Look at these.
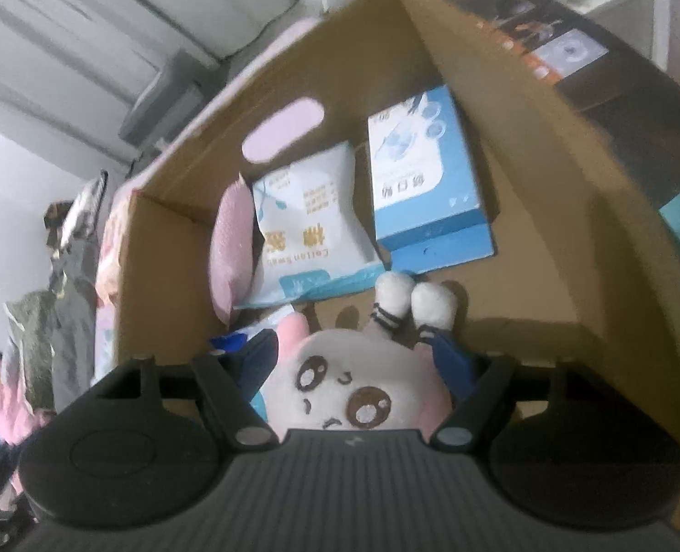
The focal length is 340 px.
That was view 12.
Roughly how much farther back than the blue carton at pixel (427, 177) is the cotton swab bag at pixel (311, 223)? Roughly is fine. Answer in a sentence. The front-to-back separation from the blue carton at pixel (427, 177) back to the cotton swab bag at pixel (311, 223) is 32mm.
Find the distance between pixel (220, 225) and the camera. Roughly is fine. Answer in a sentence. From where the picture was taken, pixel (220, 225) is about 245mm away.
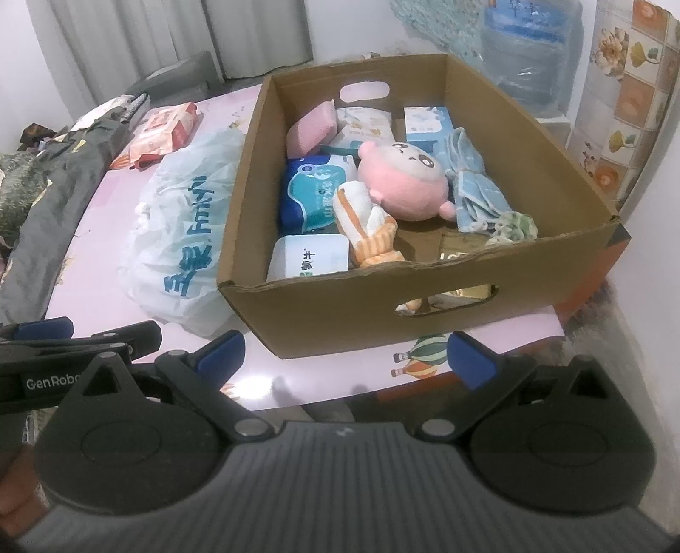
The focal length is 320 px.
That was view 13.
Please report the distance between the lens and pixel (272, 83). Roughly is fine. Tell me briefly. From the lens, pixel (272, 83) is about 398mm away.
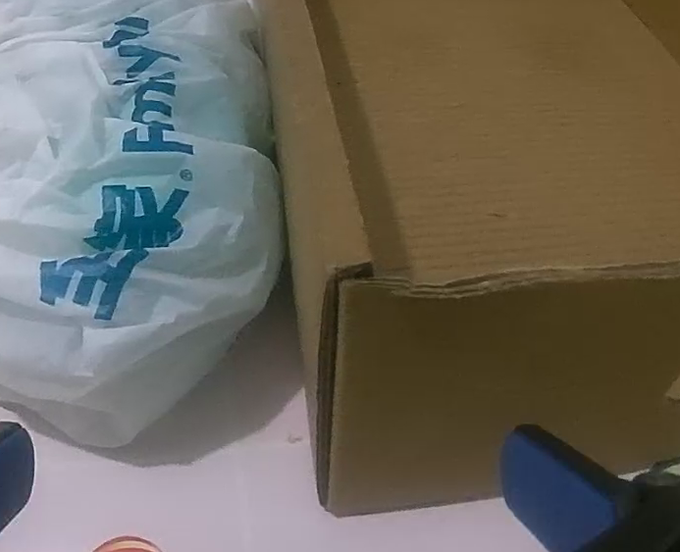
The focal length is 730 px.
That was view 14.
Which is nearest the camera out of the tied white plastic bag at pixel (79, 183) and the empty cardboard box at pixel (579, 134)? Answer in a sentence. From the camera's viewpoint, the closer of the tied white plastic bag at pixel (79, 183) and the empty cardboard box at pixel (579, 134) is the tied white plastic bag.
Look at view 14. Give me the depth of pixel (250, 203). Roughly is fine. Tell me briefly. From the lens, pixel (250, 203) is about 225mm away.
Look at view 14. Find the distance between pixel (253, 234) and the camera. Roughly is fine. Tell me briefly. Pixel (253, 234) lies at roughly 223mm from the camera.
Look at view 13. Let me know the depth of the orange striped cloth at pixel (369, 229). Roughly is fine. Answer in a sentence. The orange striped cloth at pixel (369, 229) sits 259mm from the camera.
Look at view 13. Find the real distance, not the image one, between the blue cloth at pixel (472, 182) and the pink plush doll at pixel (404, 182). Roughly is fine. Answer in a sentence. The direct distance between the blue cloth at pixel (472, 182) and the pink plush doll at pixel (404, 182) works out to 75mm.
